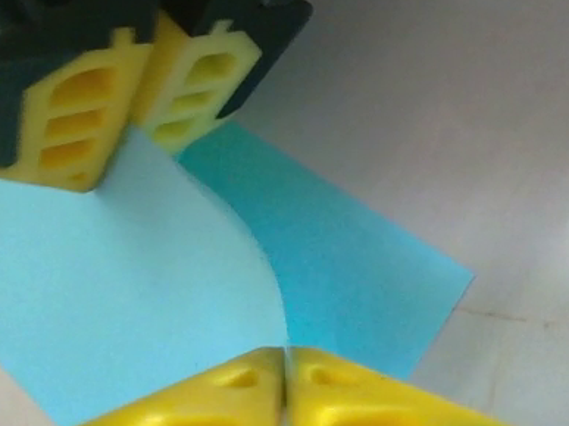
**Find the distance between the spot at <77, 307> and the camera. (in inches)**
about 6.5 inches

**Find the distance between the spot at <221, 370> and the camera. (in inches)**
about 3.3 inches

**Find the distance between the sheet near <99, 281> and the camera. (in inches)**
about 6.4 inches

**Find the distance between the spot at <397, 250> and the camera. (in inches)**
about 5.6 inches

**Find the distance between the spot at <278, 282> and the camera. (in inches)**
about 5.9 inches

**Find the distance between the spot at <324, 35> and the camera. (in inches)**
about 6.0 inches

